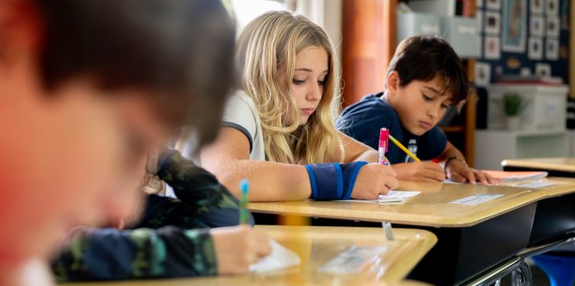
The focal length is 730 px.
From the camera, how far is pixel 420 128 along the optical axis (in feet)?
8.83

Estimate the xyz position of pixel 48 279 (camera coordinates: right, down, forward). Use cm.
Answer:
(-11, 6, 33)

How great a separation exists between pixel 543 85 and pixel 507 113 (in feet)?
1.29

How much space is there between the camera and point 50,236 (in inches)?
8.2

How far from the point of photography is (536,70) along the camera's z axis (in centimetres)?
600

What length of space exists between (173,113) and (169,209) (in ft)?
3.41

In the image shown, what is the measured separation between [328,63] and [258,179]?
56 cm

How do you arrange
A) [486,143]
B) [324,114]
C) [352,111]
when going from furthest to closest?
[486,143]
[352,111]
[324,114]

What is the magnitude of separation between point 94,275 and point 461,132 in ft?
14.2

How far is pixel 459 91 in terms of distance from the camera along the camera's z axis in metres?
2.62

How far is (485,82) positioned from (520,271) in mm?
3765

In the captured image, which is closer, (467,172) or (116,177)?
(116,177)

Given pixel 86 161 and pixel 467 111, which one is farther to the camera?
pixel 467 111

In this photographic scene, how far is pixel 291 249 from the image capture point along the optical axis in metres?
1.01

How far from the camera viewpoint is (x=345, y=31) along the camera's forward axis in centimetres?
442

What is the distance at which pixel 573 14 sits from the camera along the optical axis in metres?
6.25

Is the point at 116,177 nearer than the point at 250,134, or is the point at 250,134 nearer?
the point at 116,177

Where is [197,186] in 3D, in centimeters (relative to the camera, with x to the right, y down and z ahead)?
(-15, 7, 121)

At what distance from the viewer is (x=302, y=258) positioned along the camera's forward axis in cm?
101

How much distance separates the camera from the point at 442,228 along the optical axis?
143cm

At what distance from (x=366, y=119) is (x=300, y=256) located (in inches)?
62.2

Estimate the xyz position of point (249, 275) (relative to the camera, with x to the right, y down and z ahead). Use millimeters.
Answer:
(-46, 159, 872)

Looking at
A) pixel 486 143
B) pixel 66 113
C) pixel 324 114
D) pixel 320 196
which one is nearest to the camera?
pixel 66 113
